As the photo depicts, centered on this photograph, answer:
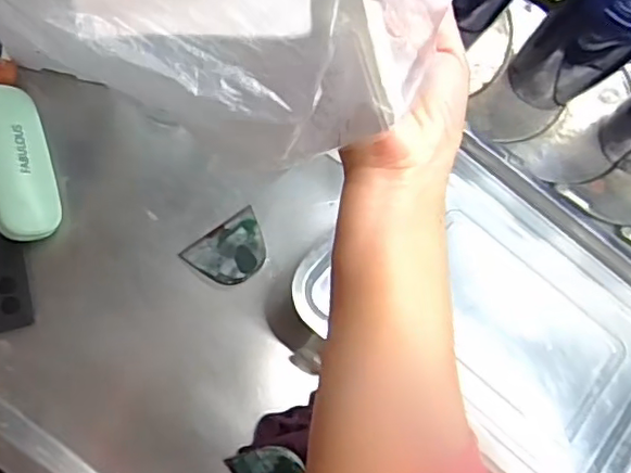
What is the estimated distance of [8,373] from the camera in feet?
1.858

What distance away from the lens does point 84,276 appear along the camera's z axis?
23.64 inches

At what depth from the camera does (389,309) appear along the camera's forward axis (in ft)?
1.015

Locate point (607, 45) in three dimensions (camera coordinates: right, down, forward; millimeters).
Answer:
(254, -170, 591)

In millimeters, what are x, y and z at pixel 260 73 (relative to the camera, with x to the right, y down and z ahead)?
(-24, -69, 266)

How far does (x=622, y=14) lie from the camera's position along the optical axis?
22.12 inches

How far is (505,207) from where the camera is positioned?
63.9cm

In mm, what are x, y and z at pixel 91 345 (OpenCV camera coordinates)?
(-211, 101, 588)

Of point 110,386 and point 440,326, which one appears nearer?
point 440,326

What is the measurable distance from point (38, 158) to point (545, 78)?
513 mm

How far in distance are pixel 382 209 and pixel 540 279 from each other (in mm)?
372

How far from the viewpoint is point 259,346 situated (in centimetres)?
61.0

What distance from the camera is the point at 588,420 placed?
60.3 cm

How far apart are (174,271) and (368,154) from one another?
356 millimetres

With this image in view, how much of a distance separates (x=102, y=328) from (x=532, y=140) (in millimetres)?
475

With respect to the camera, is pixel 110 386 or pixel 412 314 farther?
pixel 110 386

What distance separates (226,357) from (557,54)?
1.427 feet

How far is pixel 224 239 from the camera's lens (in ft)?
2.061

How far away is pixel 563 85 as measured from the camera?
0.674m

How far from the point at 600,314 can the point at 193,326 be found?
1.238 ft
